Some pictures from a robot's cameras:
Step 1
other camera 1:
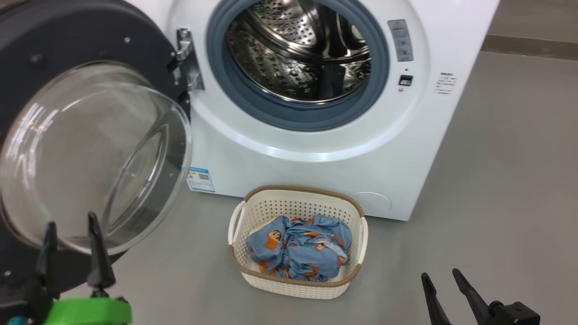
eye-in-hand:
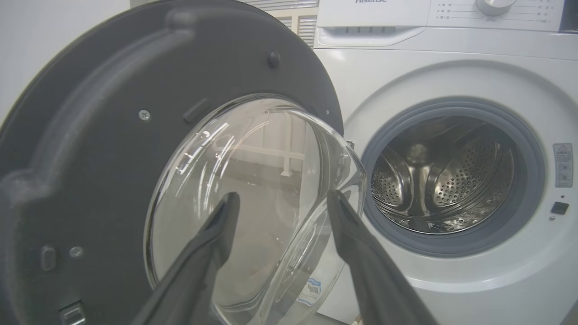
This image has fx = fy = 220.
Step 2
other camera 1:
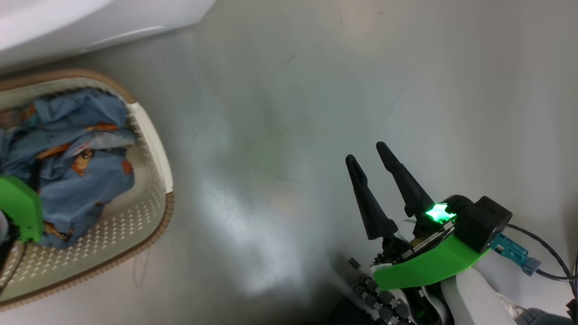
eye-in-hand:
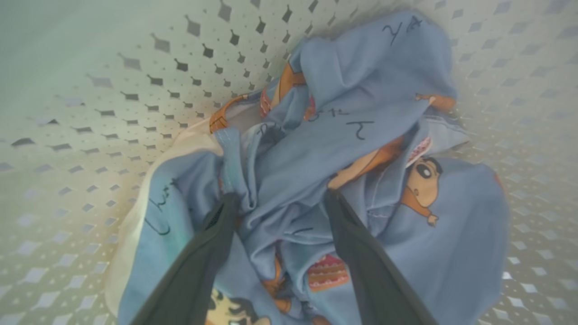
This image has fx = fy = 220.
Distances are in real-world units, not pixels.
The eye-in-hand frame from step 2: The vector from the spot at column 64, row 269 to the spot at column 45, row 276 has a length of 0.8 cm.
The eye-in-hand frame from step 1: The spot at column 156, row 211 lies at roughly 17.9 cm from the camera.
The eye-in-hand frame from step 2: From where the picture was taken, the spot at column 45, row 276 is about 9.3 cm away.
